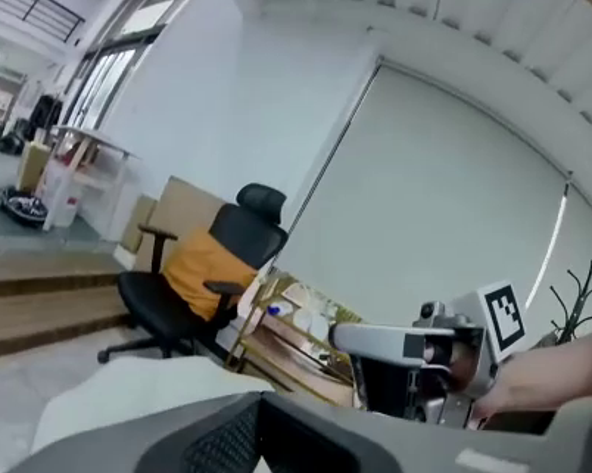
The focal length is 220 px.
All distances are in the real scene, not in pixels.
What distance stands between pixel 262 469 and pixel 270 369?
0.745m

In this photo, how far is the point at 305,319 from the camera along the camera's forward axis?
3.287 ft

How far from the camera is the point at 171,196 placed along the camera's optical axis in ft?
5.017

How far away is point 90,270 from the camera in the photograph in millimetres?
1102

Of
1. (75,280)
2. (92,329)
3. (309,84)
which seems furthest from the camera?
(309,84)

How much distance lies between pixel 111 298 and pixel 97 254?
0.485m

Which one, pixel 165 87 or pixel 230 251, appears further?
pixel 165 87

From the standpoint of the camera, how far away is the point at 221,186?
58.64 inches

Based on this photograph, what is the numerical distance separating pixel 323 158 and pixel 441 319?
1452mm

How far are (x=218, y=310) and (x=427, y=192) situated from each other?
147.0 centimetres

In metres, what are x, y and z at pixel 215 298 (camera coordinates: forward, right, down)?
(0.981, -0.382, 0.290)

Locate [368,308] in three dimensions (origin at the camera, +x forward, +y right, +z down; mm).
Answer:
(1407, 495, 463)

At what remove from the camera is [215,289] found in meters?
0.775

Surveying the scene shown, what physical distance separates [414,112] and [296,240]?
4.206 ft

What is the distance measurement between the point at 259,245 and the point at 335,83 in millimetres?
1214

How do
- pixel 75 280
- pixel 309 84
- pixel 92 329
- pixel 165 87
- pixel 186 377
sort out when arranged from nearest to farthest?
pixel 186 377 → pixel 92 329 → pixel 75 280 → pixel 309 84 → pixel 165 87

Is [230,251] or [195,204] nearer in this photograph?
[230,251]

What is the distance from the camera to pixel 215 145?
154.8 cm

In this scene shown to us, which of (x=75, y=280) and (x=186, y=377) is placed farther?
(x=75, y=280)

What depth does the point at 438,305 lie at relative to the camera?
212mm

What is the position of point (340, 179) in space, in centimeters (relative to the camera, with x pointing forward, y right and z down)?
(155.5, 30.9, -39.7)

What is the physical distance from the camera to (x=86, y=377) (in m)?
0.605

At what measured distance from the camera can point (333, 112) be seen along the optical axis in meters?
1.411
